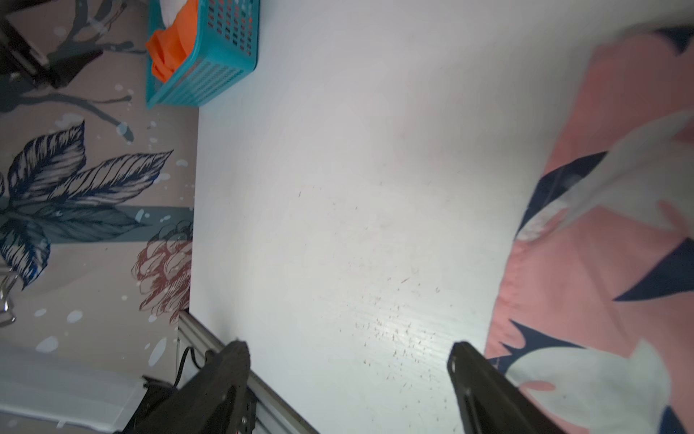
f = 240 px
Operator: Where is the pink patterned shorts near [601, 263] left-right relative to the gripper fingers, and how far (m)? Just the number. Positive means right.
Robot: 0.157
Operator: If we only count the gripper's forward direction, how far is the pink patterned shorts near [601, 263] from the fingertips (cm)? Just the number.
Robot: 6.1
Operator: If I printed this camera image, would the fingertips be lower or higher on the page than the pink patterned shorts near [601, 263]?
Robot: lower
